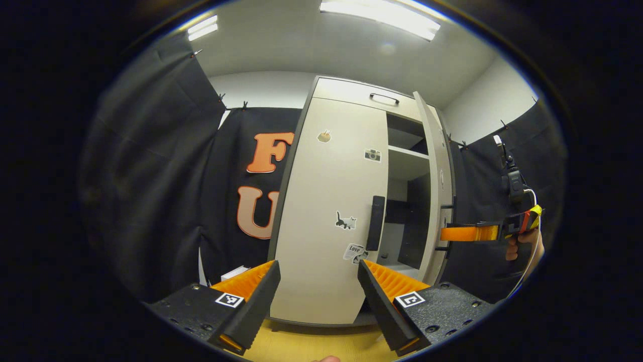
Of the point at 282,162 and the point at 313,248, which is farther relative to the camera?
the point at 282,162

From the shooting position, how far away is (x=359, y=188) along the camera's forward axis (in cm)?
40.4

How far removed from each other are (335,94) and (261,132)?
26.49 inches

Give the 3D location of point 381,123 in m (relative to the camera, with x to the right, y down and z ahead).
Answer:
(0.201, -0.223, 0.468)

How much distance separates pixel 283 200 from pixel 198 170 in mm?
776

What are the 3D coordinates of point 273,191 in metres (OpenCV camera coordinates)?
(-0.267, 0.049, 0.890)

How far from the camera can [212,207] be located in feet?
2.715

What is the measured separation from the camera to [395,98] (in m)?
0.515

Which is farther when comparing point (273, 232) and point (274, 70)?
point (274, 70)

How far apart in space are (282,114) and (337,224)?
3.280ft

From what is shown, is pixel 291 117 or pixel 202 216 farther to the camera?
pixel 291 117

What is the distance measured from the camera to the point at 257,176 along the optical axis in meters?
0.911

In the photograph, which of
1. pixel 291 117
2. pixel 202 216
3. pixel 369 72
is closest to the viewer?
pixel 202 216

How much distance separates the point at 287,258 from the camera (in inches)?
13.78

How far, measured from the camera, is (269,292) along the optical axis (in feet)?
0.329

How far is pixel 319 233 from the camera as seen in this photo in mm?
370

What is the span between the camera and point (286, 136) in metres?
0.982

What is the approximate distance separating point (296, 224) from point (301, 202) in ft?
0.206

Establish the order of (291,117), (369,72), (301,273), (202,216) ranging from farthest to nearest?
(369,72), (291,117), (202,216), (301,273)

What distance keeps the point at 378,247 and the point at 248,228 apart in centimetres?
76.9

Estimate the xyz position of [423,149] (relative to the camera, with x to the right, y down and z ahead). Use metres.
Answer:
(0.463, -0.177, 0.601)

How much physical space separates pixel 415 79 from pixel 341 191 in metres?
2.180

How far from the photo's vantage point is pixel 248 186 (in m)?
0.899
